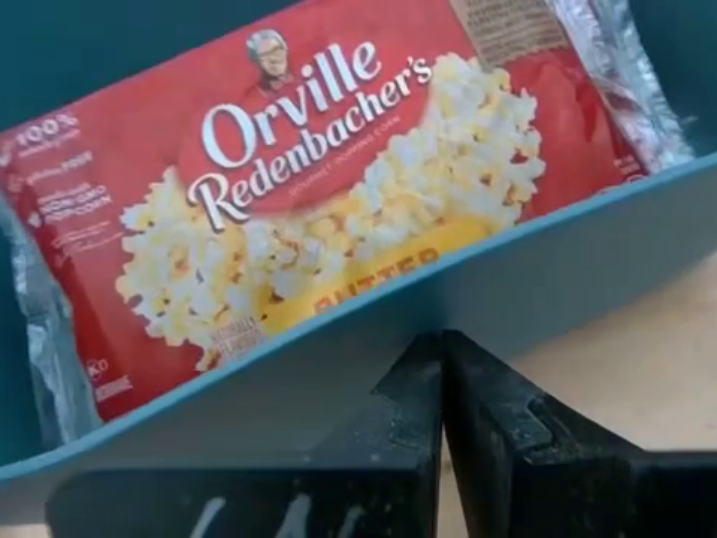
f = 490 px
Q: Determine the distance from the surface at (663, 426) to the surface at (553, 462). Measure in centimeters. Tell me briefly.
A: Between the surface at (663, 426) and the surface at (553, 462), the distance is 11.2 cm.
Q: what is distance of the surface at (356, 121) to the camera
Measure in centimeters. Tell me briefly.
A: In camera coordinates, the surface at (356, 121) has a depth of 13.6 cm.
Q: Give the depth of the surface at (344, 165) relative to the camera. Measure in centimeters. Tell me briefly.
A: The camera is separated from the surface at (344, 165) by 13.4 cm.
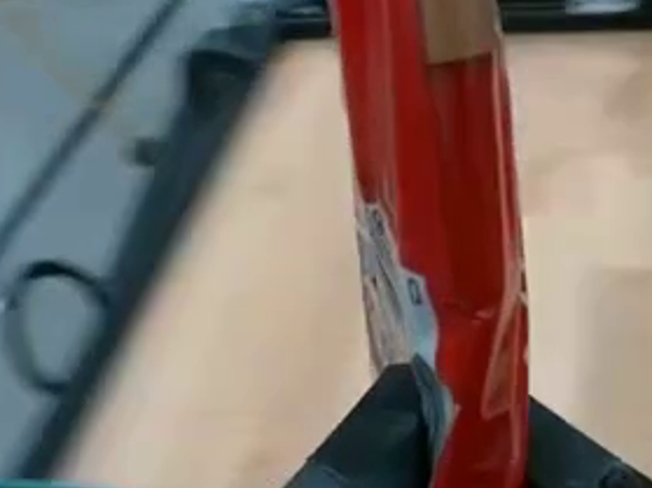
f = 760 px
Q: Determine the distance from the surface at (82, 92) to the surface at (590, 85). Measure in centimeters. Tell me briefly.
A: Between the surface at (82, 92) and the surface at (590, 85), the distance is 223.5 cm.
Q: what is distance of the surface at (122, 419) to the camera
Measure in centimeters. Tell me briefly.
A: In camera coordinates, the surface at (122, 419) has a depth of 48.5 cm.
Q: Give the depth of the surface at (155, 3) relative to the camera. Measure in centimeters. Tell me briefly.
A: The camera is separated from the surface at (155, 3) by 291.3 cm.
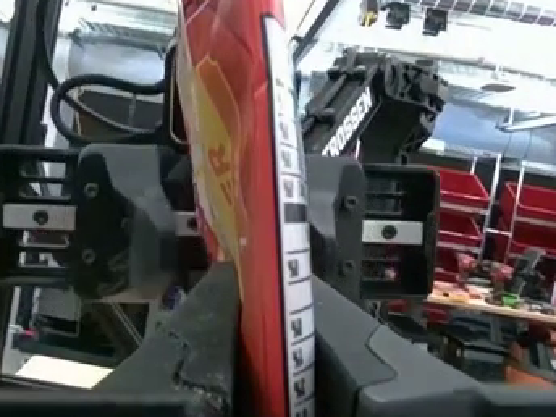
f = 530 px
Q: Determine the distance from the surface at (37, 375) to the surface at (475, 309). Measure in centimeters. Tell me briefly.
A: Between the surface at (37, 375) and the surface at (475, 309), the distance is 264.3 cm.
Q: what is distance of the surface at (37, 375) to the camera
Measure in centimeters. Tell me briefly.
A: In camera coordinates, the surface at (37, 375) has a depth of 55.9 cm.
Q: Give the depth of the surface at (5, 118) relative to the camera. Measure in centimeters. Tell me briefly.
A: The camera is separated from the surface at (5, 118) by 44.0 cm.
